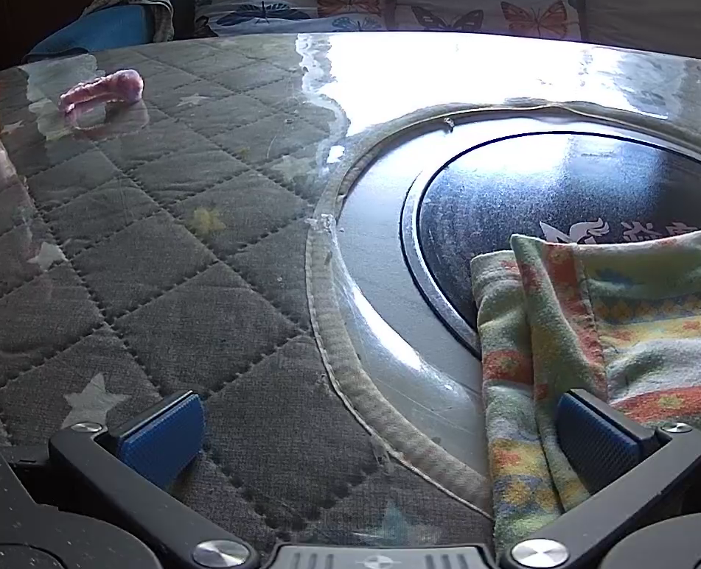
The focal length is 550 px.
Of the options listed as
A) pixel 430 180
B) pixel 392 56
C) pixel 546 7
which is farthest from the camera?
pixel 546 7

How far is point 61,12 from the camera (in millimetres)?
1916

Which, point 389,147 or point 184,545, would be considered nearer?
point 184,545

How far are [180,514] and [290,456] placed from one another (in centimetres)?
8.1

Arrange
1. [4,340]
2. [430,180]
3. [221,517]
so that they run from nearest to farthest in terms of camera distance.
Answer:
[221,517] < [4,340] < [430,180]

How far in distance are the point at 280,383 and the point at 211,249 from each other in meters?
0.081

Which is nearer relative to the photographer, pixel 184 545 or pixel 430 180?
pixel 184 545

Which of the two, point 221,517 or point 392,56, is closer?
point 221,517

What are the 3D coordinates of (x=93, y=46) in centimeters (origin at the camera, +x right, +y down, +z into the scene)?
(-63.0, -56.5, 112.9)

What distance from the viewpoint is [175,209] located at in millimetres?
252

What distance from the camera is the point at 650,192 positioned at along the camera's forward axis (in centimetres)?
26.5

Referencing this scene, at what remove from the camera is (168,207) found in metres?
0.253

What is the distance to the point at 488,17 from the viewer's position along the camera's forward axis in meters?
1.485

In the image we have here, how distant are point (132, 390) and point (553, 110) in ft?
1.033

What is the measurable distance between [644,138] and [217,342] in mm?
299

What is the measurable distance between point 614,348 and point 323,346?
9.6cm

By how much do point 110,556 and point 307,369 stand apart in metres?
0.119

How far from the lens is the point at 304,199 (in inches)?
10.01

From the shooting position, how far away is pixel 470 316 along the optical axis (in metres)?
0.198

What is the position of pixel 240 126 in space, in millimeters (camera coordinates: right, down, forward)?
(-69, -98, 326)

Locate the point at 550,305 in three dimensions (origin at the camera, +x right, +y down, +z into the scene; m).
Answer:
(0.065, 0.007, 0.171)

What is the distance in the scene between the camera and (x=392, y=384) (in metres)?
0.171

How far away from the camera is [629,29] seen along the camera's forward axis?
147.3cm
